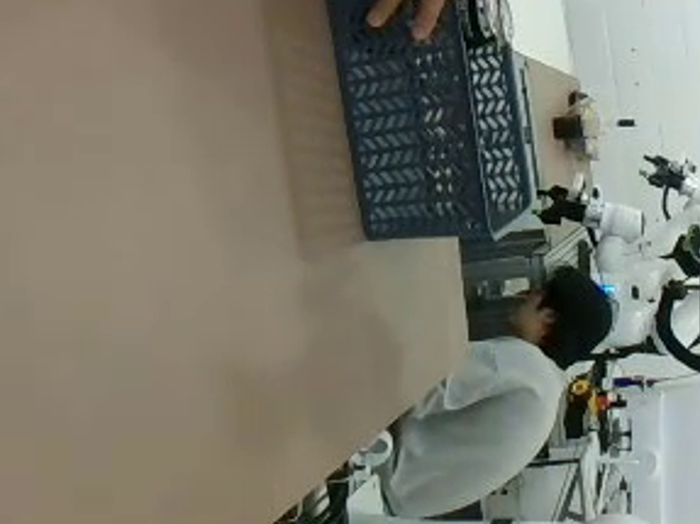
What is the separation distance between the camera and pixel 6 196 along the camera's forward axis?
428 millimetres

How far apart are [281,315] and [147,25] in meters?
0.254

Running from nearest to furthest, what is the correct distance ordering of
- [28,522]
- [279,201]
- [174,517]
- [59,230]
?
[28,522] → [59,230] → [174,517] → [279,201]

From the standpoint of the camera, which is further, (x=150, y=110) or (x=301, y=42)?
(x=301, y=42)

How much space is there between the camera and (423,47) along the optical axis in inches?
31.91

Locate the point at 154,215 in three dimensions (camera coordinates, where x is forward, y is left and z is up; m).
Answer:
(0.550, 0.124, 0.031)

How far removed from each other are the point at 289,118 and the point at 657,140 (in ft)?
13.469

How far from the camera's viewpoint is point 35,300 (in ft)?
1.448

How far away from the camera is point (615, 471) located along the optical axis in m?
2.860

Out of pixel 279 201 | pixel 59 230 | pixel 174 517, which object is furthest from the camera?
pixel 279 201

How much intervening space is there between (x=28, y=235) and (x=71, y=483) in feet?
0.441

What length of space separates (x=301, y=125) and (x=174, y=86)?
0.617ft

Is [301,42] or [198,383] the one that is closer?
[198,383]

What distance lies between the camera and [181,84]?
1.933 ft

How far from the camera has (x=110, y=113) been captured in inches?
20.26

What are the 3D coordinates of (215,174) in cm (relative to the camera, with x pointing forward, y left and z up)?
(62.2, 9.6, 6.3)

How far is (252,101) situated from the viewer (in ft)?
2.237

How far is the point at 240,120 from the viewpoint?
65.8 cm

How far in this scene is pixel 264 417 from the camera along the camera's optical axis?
65.2cm

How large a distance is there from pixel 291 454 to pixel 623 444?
249.3 centimetres

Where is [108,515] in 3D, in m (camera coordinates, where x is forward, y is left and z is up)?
(0.473, 0.139, -0.141)

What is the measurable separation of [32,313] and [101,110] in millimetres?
135

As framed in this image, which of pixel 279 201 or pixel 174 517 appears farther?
pixel 279 201
